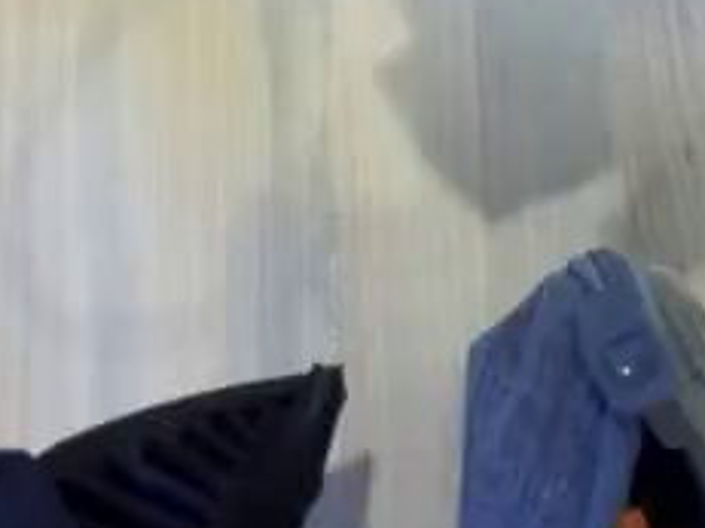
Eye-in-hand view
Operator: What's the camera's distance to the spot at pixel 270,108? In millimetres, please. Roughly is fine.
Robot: 360 mm
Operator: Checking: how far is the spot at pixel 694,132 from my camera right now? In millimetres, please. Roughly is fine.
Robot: 352 mm
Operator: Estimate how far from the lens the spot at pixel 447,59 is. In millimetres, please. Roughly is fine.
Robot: 361 mm
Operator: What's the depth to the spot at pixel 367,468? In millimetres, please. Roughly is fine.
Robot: 336 mm
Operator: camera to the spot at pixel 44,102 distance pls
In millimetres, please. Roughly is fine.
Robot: 363 mm
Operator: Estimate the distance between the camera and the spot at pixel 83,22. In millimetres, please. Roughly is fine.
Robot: 368 mm
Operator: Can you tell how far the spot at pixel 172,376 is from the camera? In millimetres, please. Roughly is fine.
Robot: 344 mm
